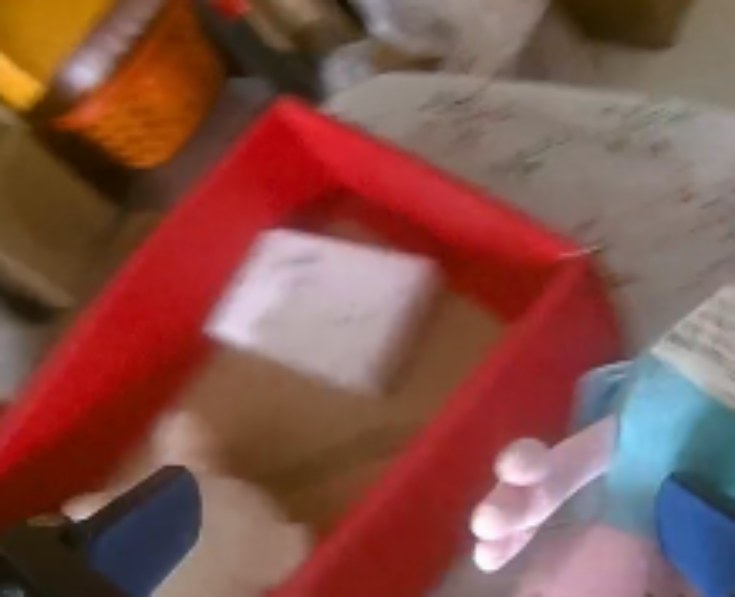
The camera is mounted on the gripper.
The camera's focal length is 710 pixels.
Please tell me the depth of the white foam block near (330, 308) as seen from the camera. 28.5 cm
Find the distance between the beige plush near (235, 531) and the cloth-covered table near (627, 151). 21.2 cm
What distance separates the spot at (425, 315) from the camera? 27.9 cm
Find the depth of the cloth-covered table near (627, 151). 27.5 cm
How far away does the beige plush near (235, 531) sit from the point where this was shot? 23.3 cm
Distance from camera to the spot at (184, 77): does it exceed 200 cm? no
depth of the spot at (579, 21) 71.0 cm
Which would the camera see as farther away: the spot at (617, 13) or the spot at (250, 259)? the spot at (617, 13)
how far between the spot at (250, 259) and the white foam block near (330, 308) 6.3 cm
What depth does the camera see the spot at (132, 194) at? 75.6 cm
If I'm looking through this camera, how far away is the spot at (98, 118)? 69.2 cm
